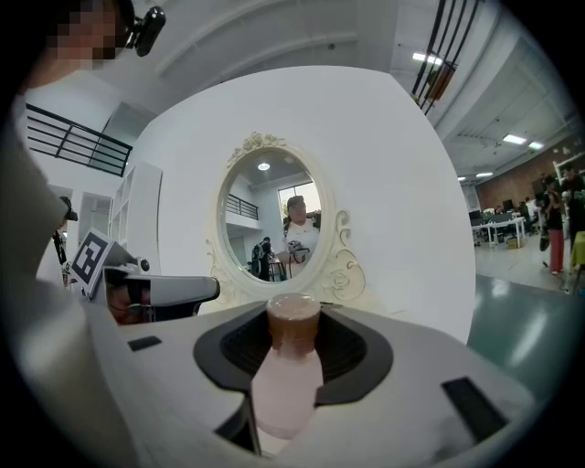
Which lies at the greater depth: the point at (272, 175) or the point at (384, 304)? The point at (272, 175)
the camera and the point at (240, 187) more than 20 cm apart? Yes
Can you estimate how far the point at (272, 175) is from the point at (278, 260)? 35.4 cm
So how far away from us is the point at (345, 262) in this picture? 43.5 cm
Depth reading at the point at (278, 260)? 52.2 cm
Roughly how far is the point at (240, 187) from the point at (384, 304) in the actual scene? 76.0 cm
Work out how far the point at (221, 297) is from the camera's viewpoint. 54.6 cm
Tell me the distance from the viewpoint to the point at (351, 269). 42.9 cm
